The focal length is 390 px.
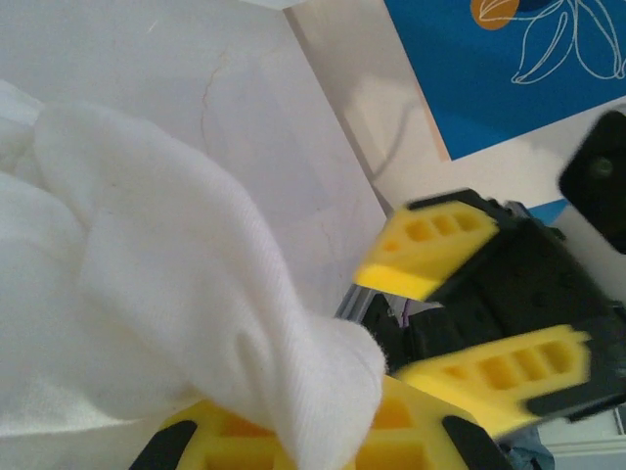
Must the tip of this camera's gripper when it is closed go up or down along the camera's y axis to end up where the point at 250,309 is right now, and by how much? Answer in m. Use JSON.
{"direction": "up", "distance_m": 0.021}

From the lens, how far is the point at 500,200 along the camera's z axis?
644 mm

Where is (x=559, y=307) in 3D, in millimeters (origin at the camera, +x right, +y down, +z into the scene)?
(104, 31, 160)

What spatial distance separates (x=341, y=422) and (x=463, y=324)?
157 millimetres

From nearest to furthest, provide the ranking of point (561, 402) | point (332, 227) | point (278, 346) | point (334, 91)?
point (278, 346) < point (561, 402) < point (332, 227) < point (334, 91)

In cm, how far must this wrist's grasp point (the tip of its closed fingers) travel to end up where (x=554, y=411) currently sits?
8.2

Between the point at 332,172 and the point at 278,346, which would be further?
the point at 332,172

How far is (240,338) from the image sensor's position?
0.068 m

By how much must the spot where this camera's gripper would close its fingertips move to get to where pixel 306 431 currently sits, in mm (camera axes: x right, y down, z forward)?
(-3, -4, -34)

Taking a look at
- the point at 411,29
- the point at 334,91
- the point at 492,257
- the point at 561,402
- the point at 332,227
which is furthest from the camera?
the point at 334,91

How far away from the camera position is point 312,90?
580 mm

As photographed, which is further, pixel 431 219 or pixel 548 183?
pixel 548 183

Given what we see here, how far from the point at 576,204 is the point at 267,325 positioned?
0.156m

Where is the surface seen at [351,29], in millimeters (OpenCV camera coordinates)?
(61, -327, 611)

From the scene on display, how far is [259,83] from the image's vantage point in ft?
1.551

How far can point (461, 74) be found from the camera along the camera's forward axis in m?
0.580

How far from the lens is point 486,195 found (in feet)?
2.134

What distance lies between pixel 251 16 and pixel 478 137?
385 millimetres

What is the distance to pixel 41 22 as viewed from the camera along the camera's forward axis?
0.897 ft

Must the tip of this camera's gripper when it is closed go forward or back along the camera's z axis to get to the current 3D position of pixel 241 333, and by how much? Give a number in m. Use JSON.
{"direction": "back", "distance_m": 0.026}

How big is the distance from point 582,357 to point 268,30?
20.76 inches

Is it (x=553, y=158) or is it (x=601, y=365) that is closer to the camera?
(x=601, y=365)

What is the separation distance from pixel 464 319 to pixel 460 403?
83 millimetres

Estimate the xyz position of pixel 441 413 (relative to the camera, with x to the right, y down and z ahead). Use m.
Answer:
(0.022, 0.030, 0.065)

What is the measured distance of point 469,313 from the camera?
0.643ft

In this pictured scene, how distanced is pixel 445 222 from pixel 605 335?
7.1 cm

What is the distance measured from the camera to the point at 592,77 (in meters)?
0.521
